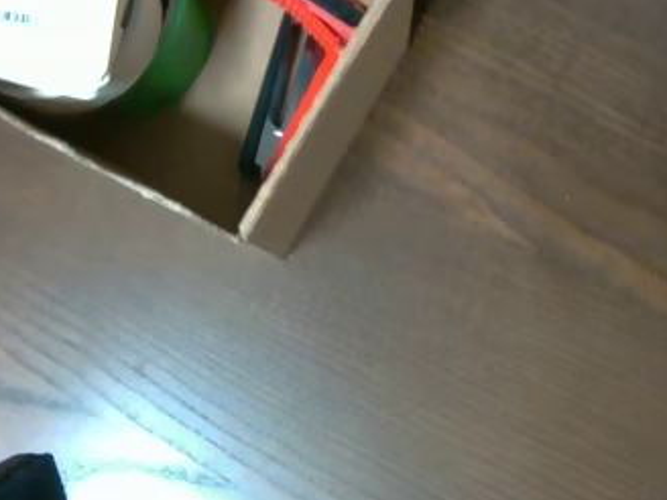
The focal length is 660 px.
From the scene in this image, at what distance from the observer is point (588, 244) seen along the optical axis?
1.114ft

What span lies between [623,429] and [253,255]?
21.2 centimetres

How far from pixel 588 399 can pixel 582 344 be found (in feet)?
0.09

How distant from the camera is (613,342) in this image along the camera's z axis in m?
0.33

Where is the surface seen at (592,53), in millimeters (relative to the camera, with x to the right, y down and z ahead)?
(141, -106, 350)

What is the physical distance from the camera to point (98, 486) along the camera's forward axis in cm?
34.6

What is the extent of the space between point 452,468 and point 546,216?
14.0 centimetres

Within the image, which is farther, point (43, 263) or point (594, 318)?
point (43, 263)

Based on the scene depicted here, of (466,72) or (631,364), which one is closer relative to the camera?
(631,364)

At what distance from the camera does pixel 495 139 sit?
0.35 m

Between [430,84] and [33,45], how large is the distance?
19.2cm

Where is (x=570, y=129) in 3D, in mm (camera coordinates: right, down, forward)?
(127, -65, 346)

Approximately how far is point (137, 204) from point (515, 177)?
0.20 m

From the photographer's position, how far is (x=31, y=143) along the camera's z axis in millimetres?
367

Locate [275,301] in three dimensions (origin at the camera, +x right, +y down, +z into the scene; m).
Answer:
(-0.030, 0.027, 0.349)

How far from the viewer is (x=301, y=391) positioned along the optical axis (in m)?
0.34

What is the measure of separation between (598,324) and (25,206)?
31.0 cm

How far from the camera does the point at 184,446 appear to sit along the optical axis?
1.130ft

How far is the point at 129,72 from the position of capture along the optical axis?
0.28 meters

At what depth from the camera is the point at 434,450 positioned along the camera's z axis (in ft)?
1.10
